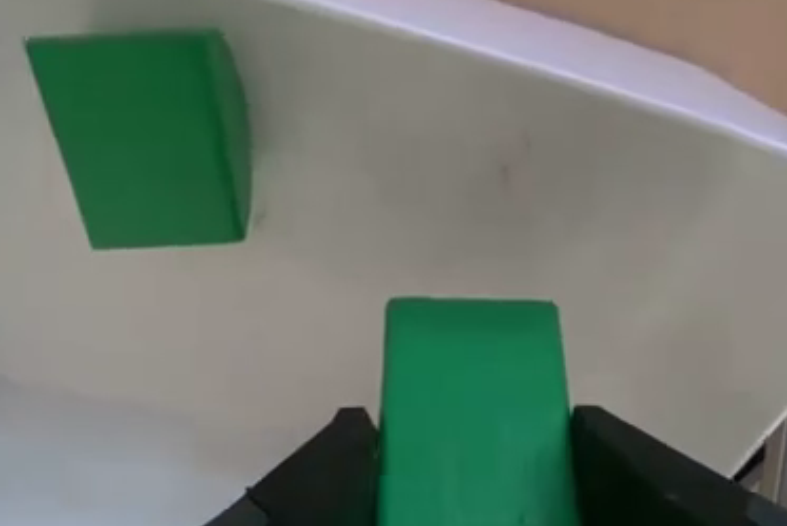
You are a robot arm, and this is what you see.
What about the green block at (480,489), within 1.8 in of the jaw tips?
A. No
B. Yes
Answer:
B. Yes
